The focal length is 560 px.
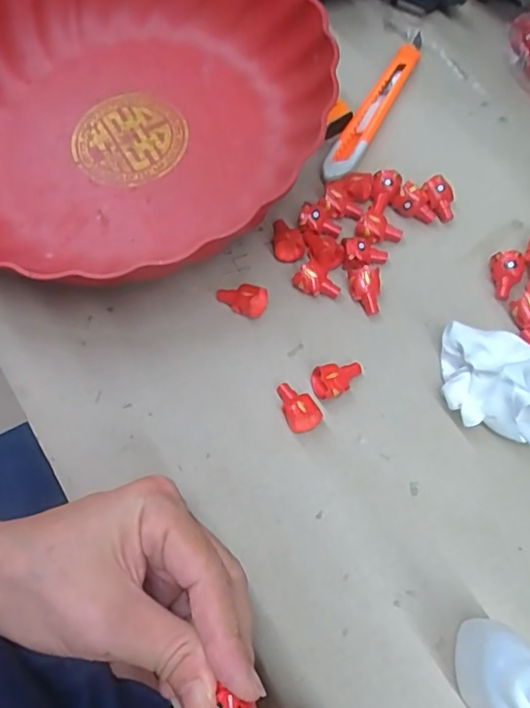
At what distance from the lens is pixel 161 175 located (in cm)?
33.9

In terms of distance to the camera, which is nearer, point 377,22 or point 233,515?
point 233,515

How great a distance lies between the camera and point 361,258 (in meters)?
0.31

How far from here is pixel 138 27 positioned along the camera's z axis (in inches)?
14.93

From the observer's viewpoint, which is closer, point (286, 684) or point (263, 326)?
point (286, 684)

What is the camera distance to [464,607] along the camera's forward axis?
0.25 metres

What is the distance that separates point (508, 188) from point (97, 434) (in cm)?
27.4

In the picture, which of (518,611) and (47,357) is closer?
(518,611)

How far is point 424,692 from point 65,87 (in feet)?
1.31

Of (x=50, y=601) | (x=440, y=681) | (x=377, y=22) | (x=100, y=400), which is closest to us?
(x=50, y=601)

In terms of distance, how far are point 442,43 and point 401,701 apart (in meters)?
0.39

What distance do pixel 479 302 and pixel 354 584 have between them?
164 millimetres

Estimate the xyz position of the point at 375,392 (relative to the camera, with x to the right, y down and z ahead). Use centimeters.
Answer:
(5.7, 2.0, 29.0)

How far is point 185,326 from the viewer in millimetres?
307

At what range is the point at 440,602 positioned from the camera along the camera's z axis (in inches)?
9.88

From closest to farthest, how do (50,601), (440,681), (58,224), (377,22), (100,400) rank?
1. (50,601)
2. (440,681)
3. (100,400)
4. (58,224)
5. (377,22)

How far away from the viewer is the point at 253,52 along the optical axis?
0.36 metres

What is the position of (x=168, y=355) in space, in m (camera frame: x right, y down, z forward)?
(-0.051, 0.001, 0.300)

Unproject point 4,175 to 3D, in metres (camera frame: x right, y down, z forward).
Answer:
(-0.159, -0.109, 0.344)

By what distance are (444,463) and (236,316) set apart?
0.13 m

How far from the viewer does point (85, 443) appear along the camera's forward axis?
11.10 inches

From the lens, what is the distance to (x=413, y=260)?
0.32 metres

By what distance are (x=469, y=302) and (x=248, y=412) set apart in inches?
5.39
